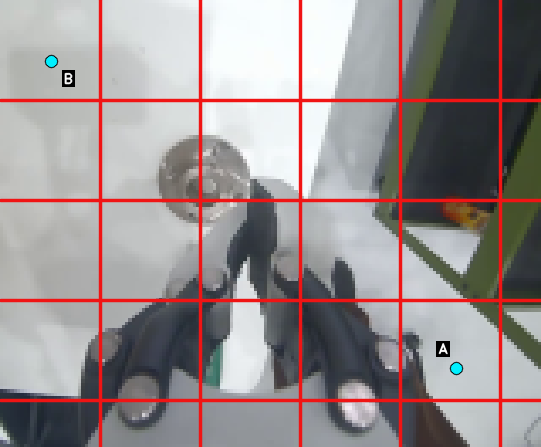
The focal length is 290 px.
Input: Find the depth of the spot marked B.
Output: Maybe 13.7 centimeters.
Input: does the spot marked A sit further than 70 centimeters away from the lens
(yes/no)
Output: yes
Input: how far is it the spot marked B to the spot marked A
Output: 163.4 centimeters or so.
